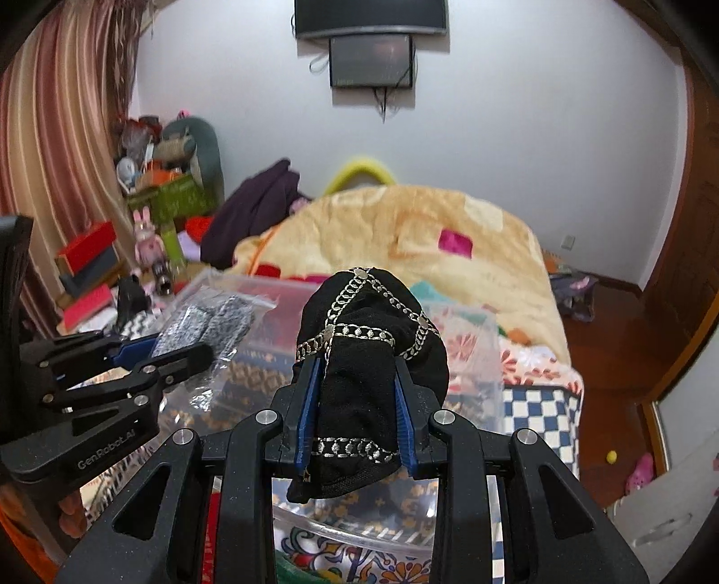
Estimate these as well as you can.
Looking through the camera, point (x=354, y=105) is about 1.162 m away.
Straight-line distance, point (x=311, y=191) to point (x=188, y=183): 0.745 m.
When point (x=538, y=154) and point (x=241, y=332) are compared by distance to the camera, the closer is point (x=241, y=332).
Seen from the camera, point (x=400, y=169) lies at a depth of 1.333 m.
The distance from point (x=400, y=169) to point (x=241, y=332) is 1.395 m.
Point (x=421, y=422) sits 0.074 m from the camera.
